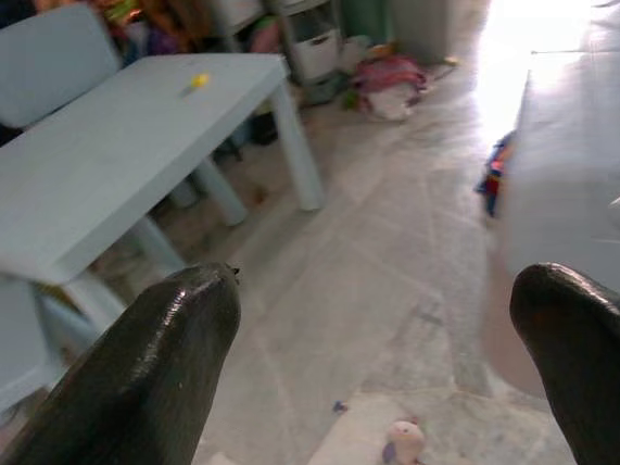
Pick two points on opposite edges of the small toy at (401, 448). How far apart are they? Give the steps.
Actual size ≈ 7.5 cm
Endpoints: (383, 449), (423, 448)
Size in pixels = √((423 − 383)² + (449 − 448)²) = 40 px
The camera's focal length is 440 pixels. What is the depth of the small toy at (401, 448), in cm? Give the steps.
Depth = focal length × actual size / size in pixels = 440 × 7.5 / 40 = 82.5 cm
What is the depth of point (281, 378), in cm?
97.1
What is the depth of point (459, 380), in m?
0.91
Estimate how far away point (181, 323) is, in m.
0.07
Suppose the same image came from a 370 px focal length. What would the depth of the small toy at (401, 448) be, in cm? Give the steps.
Depth = focal length × actual size / size in pixels = 370 × 7.5 / 40 = 69.4 cm
